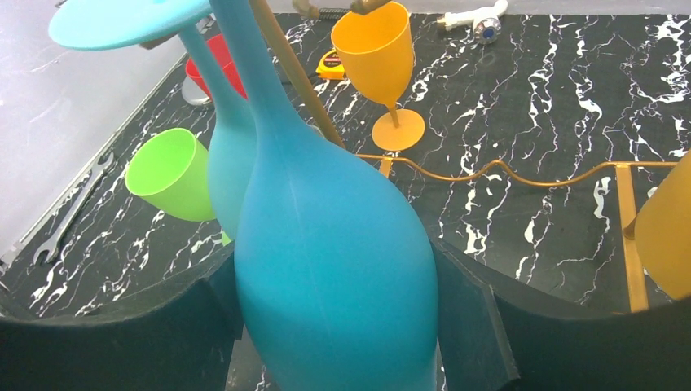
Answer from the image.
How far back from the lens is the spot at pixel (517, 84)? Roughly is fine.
48 centimetres
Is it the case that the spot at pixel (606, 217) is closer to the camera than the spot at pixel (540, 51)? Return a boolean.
true
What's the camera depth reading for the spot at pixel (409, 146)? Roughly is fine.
48 centimetres
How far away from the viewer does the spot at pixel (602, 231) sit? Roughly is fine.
35 centimetres
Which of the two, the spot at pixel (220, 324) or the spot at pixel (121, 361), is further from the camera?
the spot at pixel (220, 324)
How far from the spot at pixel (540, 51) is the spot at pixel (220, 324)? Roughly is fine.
56 centimetres
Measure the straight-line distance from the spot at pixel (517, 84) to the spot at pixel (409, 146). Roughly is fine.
17 centimetres
